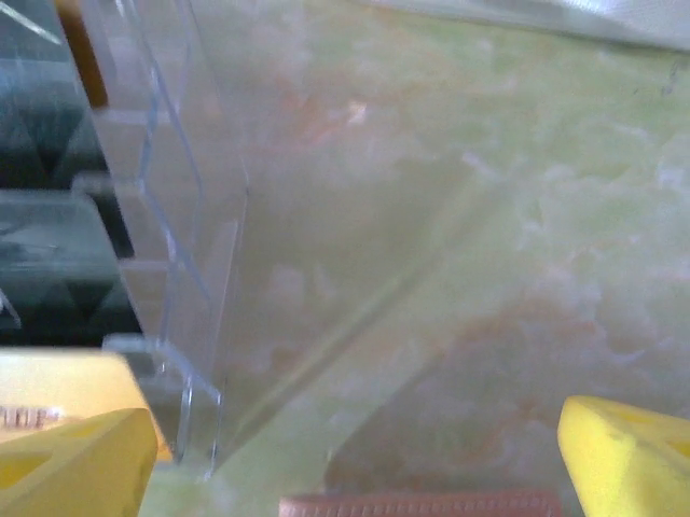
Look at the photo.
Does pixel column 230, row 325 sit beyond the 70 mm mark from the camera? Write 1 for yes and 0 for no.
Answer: 1
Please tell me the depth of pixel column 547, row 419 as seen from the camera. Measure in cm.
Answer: About 13.3 cm
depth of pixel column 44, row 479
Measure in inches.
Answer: About 2.5 in
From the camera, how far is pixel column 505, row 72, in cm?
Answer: About 18.5 cm
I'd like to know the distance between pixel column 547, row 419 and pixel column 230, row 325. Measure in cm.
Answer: About 10.7 cm
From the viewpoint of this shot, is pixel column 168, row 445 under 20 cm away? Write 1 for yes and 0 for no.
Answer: 1
